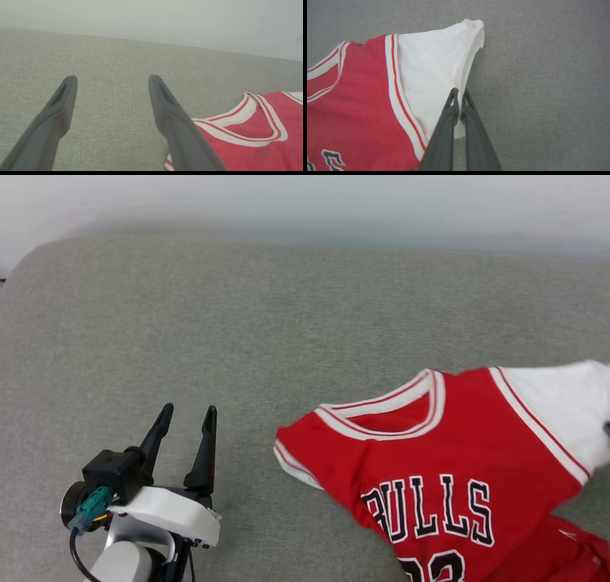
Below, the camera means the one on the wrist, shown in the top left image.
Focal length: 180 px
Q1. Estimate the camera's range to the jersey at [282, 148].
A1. 10.7 in

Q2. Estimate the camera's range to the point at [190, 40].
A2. 25.8 in

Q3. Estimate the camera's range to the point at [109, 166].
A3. 7.3 in

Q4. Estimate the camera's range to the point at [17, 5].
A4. 17.7 in

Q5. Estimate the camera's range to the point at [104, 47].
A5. 14.5 in

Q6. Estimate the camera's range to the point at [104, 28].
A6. 21.8 in

